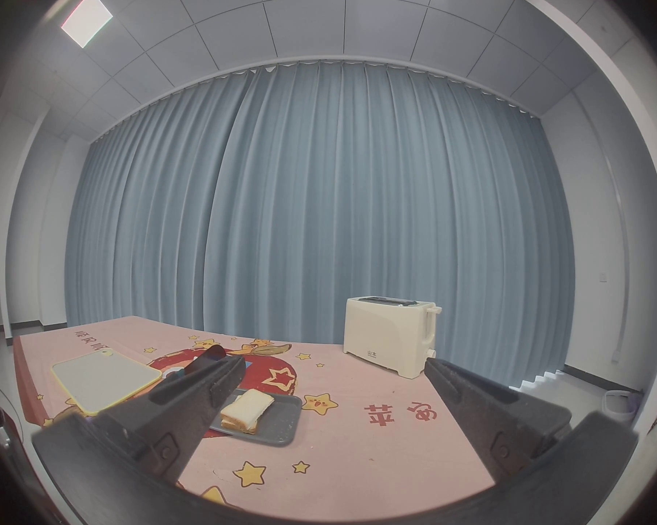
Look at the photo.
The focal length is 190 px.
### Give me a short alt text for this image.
Gripper view of a kitchen-themed tabletop setup

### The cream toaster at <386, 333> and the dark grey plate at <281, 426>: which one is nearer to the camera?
dark grey plate

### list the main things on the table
A cream toaster, bread on a dark grey plate, and a pale board with a yellow edge, all on a pink patterned tablecloth.

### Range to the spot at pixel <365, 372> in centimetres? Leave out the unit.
38.7

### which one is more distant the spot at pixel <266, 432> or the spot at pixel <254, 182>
spot at pixel <254, 182>

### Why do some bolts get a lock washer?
It helps keep the bolt or nut from working loose under vibration.

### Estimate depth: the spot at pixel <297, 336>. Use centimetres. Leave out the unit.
105.4

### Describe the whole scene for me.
A two-jawed gripper is over a table with a pink patterned cloth, where a cream toaster stands on the right and bread sits on a dark grey plate near the middle. A pale board with a yellow edge lies on the left. Blue-grey curtains cover the wall behind the table.

